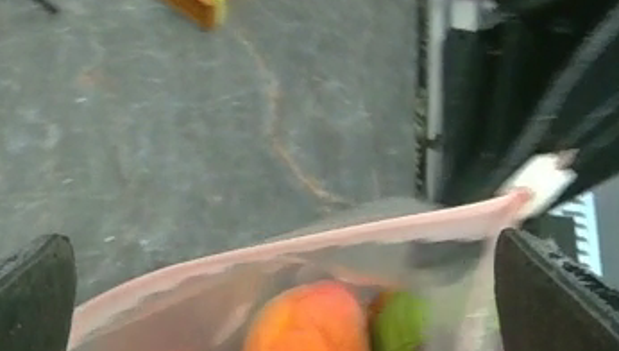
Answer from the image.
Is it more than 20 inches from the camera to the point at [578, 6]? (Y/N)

N

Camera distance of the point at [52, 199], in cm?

55.3 centimetres

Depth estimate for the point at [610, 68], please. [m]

0.190 metres

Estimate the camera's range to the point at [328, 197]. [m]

0.579 metres

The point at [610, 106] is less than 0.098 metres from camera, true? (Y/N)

N

